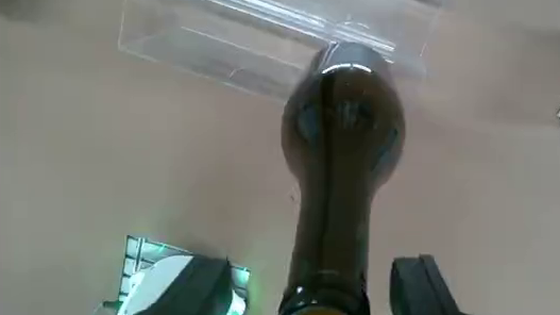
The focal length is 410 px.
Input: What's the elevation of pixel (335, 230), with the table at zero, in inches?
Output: 15.7 inches
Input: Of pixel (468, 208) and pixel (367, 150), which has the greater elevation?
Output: pixel (367, 150)
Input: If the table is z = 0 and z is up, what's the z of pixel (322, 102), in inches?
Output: 11.9 inches
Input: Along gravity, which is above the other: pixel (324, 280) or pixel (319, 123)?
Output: pixel (324, 280)
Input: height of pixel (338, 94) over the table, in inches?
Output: 11.6 inches
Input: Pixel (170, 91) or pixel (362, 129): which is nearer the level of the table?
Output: pixel (170, 91)
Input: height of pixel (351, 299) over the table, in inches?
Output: 17.0 inches
